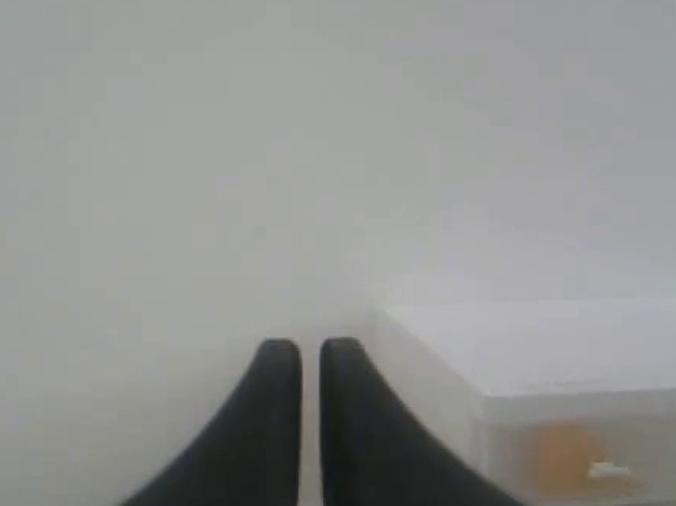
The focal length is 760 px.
Quick sanity check: the sponge @ (563, 457) more than 70cm out from the camera? Answer yes or no.

no

quick q: the surface at (206, 39) under 90cm from the cam? Answer yes or no.

yes

Checking: how far is the surface at (587, 427) from my camera right now? Reply in plain English.

About 53.1cm from the camera.

